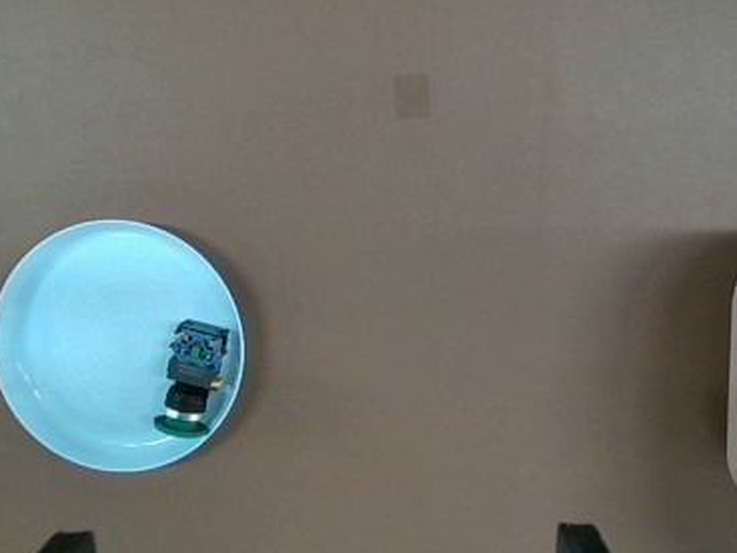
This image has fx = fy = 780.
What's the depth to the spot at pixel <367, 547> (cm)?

58.9 centimeters.

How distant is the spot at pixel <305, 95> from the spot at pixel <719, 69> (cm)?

29.0 centimeters.

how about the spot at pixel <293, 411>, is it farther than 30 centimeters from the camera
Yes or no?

Yes.

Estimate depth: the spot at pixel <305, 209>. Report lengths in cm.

55.8 centimeters.

